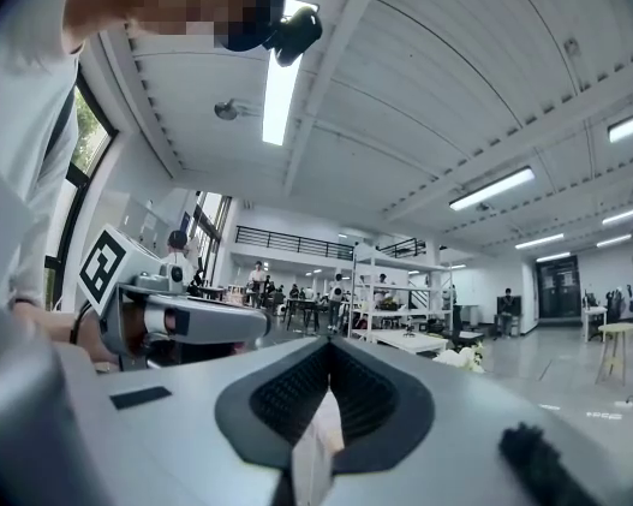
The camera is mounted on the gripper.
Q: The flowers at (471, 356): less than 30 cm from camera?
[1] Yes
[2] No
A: [2] No
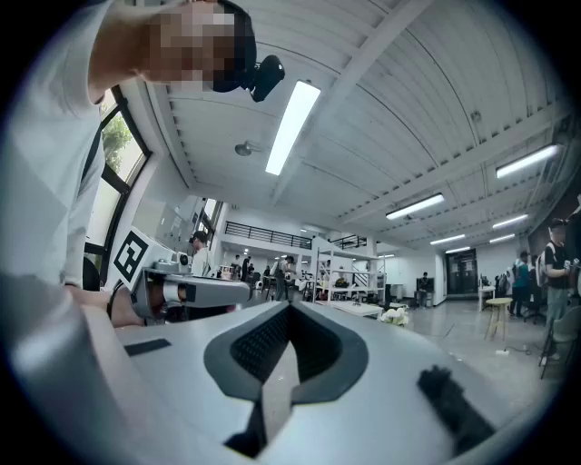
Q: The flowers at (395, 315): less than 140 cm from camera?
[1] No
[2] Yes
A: [2] Yes
